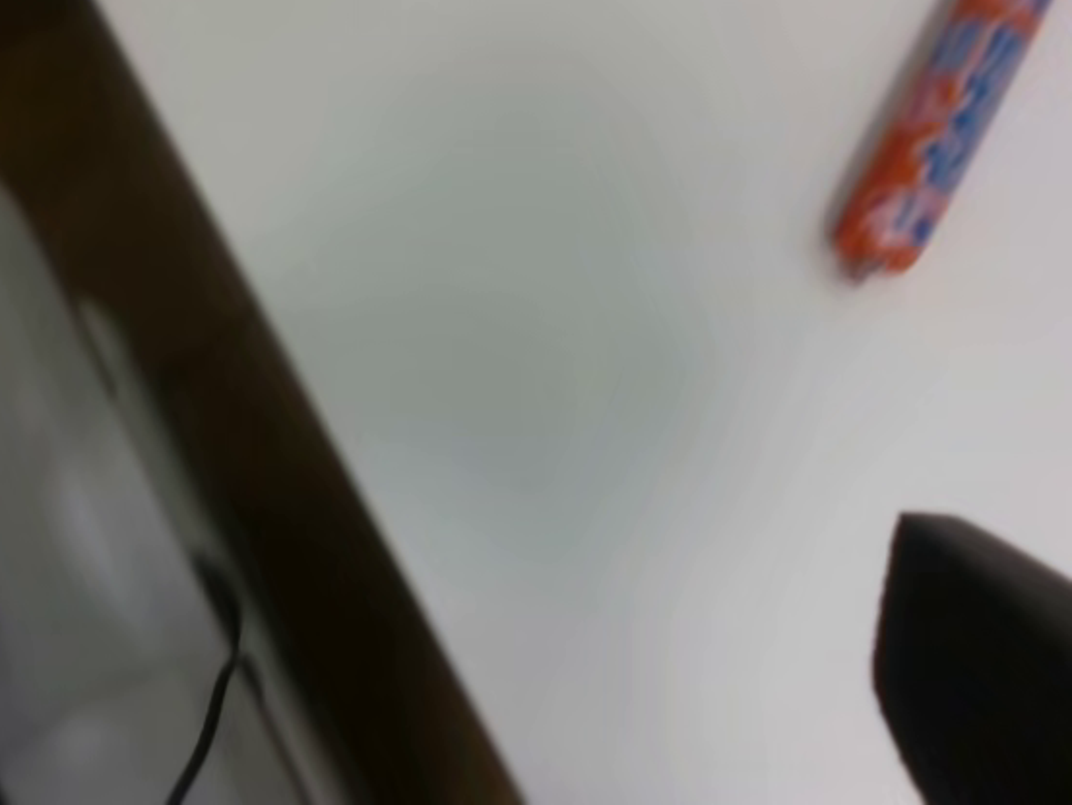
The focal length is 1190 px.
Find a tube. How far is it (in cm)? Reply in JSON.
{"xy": [948, 88], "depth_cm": 35.2}
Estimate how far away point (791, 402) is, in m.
0.352
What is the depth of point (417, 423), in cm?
35.4
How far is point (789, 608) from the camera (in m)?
0.333
